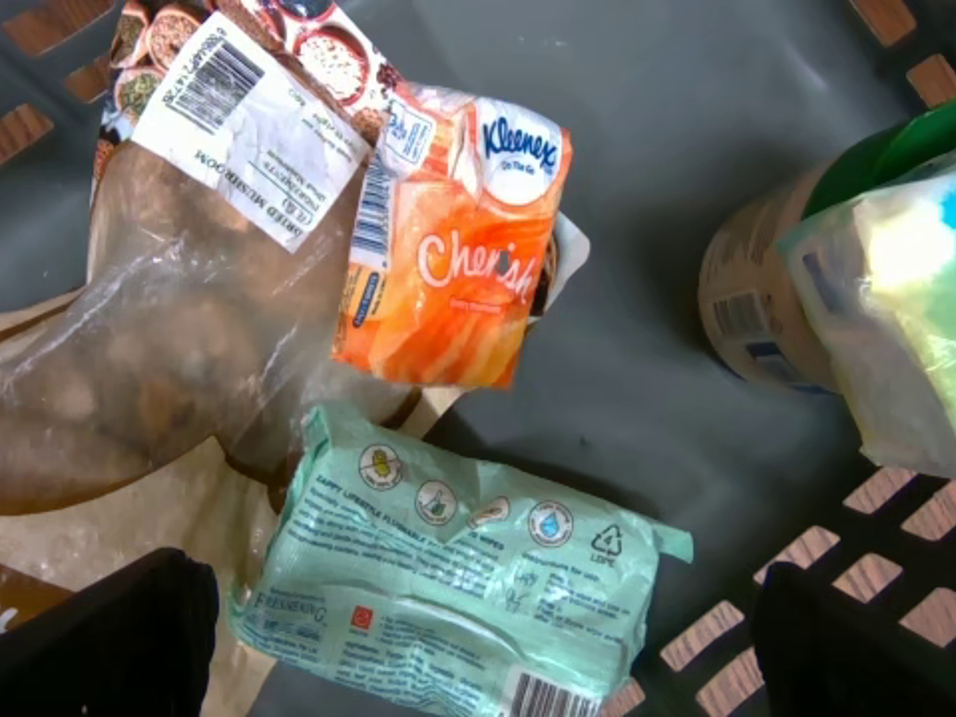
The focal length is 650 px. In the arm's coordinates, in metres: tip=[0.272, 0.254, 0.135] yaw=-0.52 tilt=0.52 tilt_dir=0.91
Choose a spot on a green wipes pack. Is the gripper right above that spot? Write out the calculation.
Green wipes pack: pixel (451, 594)
Going straight down, the gripper lands at: (450, 497)
Offset right in the image ≈ 0.000 m
Offset up in the image ≈ -0.026 m
Image right, in the arm's axes = (cos(yaw), sin(yaw)) = (cos(-0.52), sin(-0.52)) = (0.868, -0.497)
Image up, in the arm's axes = (-sin(yaw), cos(yaw)) = (0.497, 0.868)
Move = offset right × image right + offset up × image up = 0.000 × (0.868, -0.497) + (-0.026) × (0.497, 0.868) = (-0.013, -0.023) m
Goal = tip + move = (0.272, 0.254) + (-0.013, -0.023) = (0.259, 0.231) m
Distance to move = √((-0.013)² + (-0.023)²) = 0.026 m
Lined up (within 0.02 m)? 0.026 ≥ 0.02, so no
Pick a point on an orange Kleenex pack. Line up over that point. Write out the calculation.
Orange Kleenex pack: pixel (469, 168)
Going straight down, the gripper lands at: (450, 497)
Offset right in the image ≈ 0.003 m
Offset up in the image ≈ 0.083 m
Image right, in the arm's axes = (cos(yaw), sin(yaw)) = (cos(-0.52), sin(-0.52)) = (0.868, -0.497)
Image up, in the arm's axes = (-sin(yaw), cos(yaw)) = (0.497, 0.868)
Move = offset right × image right + offset up × image up = 0.003 × (0.868, -0.497) + 0.083 × (0.497, 0.868) = (0.044, 0.071) m
Goal = tip + move = (0.272, 0.254) + (0.044, 0.071) = (0.316, 0.325) m
Distance to move = √(0.044² + 0.071²) = 0.084 m
Already lined up (within 0.02 m)? 0.084 ≥ 0.02, so no
